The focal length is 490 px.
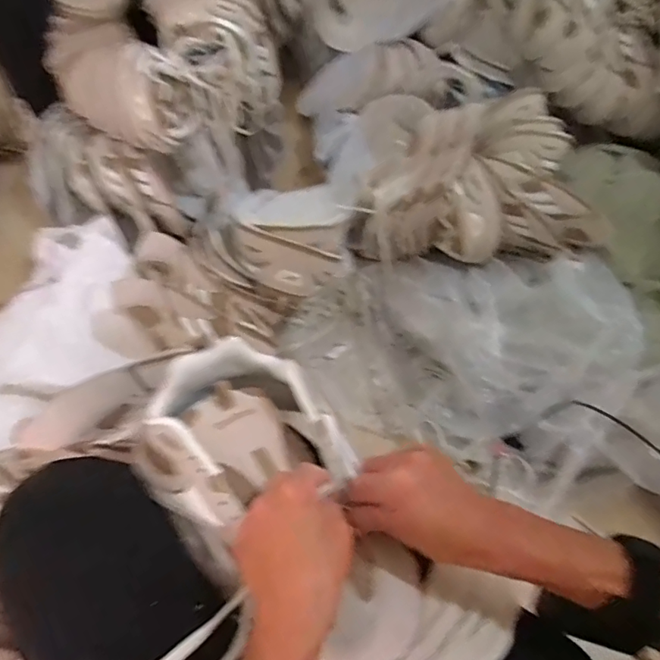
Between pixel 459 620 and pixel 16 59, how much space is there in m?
1.099

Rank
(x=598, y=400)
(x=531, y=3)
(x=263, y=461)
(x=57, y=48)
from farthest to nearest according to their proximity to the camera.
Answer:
(x=531, y=3) > (x=57, y=48) > (x=598, y=400) > (x=263, y=461)

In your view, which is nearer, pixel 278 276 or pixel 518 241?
pixel 278 276

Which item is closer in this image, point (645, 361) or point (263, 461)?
point (263, 461)

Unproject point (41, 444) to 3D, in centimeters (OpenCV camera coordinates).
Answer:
(-26.6, 10.5, 45.8)

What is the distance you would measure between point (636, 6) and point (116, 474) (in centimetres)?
122.6

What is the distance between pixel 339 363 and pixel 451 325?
0.186 meters

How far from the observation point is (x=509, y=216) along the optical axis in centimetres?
77.0

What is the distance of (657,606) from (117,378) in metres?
0.468

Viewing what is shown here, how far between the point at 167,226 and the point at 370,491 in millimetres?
666

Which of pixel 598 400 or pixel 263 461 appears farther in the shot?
pixel 598 400

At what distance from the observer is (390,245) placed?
0.795 m

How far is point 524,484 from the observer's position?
732 mm

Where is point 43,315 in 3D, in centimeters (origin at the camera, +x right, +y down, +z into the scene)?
(-43.2, -2.2, 73.9)

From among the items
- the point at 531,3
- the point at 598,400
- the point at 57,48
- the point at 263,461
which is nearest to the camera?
the point at 263,461

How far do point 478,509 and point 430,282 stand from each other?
49.6cm

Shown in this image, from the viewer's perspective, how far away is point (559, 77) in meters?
0.953

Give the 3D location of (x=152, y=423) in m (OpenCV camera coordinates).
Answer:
(-0.128, 0.067, 0.357)

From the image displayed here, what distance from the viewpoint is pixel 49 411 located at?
46.1cm

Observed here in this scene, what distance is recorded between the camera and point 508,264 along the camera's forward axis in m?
0.801

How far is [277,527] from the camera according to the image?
0.297 m

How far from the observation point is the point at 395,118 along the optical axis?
91.9cm

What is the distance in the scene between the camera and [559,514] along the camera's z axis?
2.455ft
